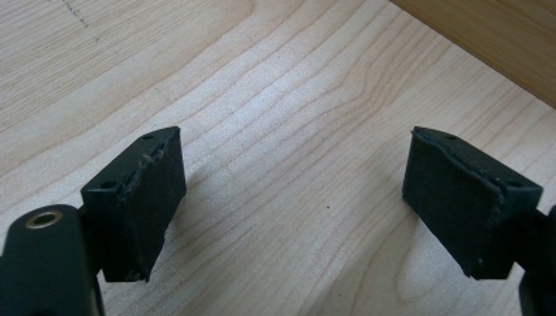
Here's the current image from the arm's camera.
Query: Find the distance between the spot at (500,216) and the camera.
Result: Somewhere near 0.062 m.
Query: distance camera the spot at (163,48)
Result: 0.126 m.
Query: Report the depth value at the spot at (142,228).
Result: 0.068 m, roughly.
Query: Report the depth value at the spot at (347,50).
Result: 0.128 m.
